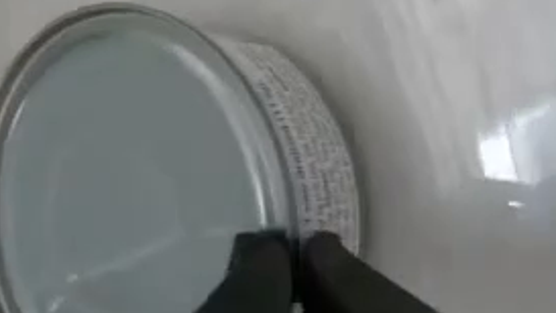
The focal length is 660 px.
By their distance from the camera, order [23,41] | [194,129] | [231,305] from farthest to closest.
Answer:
1. [23,41]
2. [194,129]
3. [231,305]

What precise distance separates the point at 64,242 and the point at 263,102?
5.5 centimetres

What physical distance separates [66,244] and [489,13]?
0.310 feet

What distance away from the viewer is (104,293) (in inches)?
5.11

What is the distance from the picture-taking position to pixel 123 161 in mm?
126

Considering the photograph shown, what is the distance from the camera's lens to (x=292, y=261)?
9.7 centimetres

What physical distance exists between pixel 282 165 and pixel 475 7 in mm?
48

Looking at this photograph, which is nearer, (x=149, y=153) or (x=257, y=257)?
(x=257, y=257)

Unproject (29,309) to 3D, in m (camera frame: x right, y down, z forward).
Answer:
(-0.054, 0.034, 0.140)

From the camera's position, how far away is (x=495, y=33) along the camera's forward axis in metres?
0.122

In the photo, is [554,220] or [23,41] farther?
[23,41]

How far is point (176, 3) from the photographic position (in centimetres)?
15.8

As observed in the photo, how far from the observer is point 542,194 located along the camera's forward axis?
12.0cm

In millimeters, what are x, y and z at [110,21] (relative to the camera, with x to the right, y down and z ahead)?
(-32, -26, 123)

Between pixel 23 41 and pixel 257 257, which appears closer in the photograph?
pixel 257 257

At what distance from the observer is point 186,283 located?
0.120 meters

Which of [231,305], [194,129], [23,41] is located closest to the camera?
[231,305]

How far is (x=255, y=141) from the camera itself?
0.110 metres

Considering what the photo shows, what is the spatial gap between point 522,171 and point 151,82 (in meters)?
0.069

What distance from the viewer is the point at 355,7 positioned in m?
0.136

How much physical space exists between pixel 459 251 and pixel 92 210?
0.072 m

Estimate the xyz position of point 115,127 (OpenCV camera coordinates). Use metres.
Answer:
(-0.032, -0.006, 0.126)

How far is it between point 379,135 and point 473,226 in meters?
0.025
